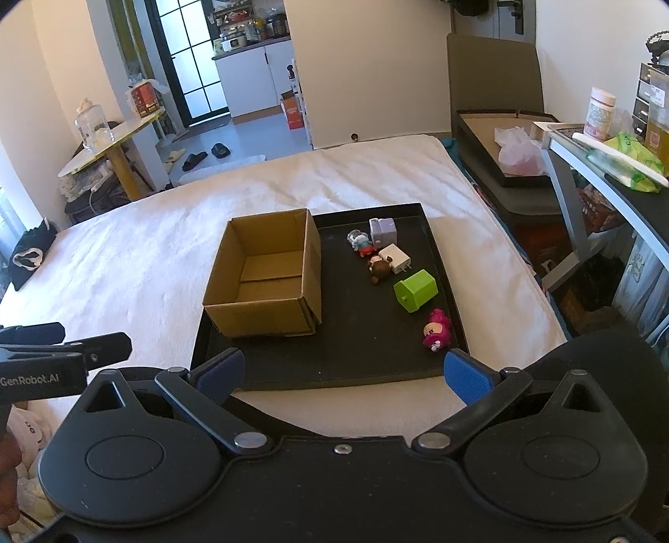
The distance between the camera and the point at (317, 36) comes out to 135.3 centimeters.
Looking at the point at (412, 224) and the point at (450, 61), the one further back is the point at (450, 61).
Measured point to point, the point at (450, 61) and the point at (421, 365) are 94.6 centimeters apart.
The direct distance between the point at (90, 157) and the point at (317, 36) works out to 131.5 centimeters.
